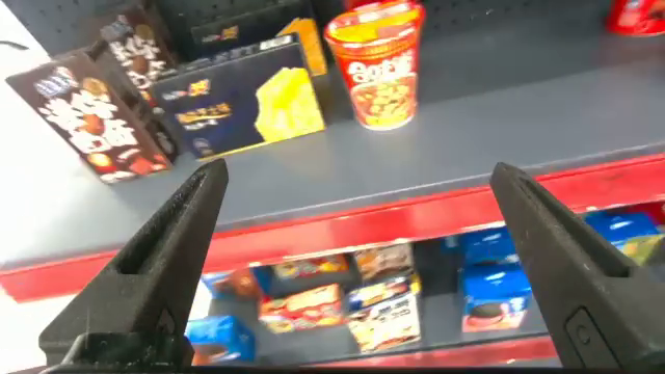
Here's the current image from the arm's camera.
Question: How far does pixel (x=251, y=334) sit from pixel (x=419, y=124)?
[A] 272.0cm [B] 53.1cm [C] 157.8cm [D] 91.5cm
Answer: B

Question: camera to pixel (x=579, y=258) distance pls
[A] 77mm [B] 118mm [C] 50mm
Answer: A

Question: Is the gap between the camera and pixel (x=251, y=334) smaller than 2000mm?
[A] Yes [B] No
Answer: A

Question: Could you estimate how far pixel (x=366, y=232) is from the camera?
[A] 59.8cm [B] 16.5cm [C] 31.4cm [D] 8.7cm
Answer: C

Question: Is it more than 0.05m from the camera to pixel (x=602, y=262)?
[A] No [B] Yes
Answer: B

